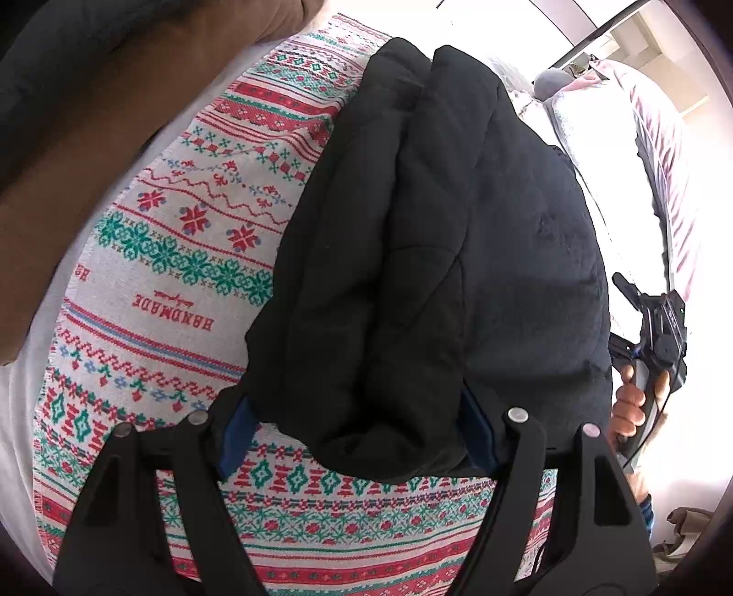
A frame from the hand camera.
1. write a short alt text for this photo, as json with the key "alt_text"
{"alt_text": "a gripper holding a puffy black garment over a patterned red, green and white cloth"}
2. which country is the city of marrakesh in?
marrakesh is in morocco.
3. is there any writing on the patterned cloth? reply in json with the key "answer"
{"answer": "yes"}
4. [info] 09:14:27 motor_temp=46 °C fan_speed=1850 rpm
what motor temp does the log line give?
46 °c
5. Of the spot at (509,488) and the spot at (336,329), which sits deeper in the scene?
The spot at (336,329).
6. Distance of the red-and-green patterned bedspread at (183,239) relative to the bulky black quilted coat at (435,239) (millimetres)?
114 millimetres.
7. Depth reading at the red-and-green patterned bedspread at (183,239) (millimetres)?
116 millimetres.
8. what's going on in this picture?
a black gripper is holding a dark padded piece of clothing above a patterned cloth, while a hand holds another black device off to the right.
